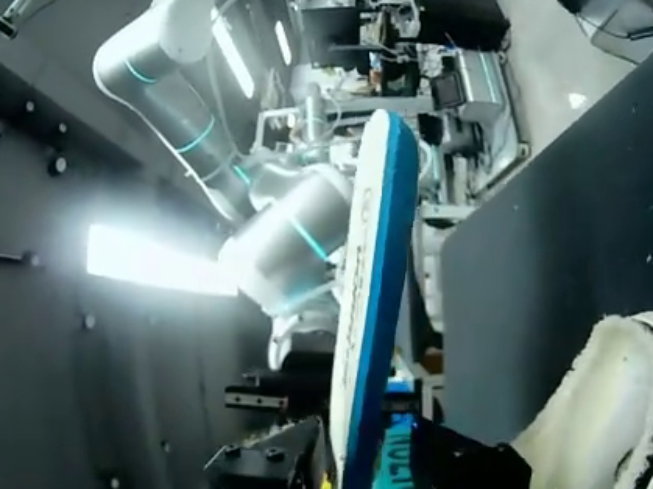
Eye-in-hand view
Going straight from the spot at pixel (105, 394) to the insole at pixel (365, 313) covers 315 cm.
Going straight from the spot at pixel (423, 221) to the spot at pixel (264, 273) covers 105 cm.
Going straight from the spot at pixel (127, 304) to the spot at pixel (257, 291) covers 293 cm.
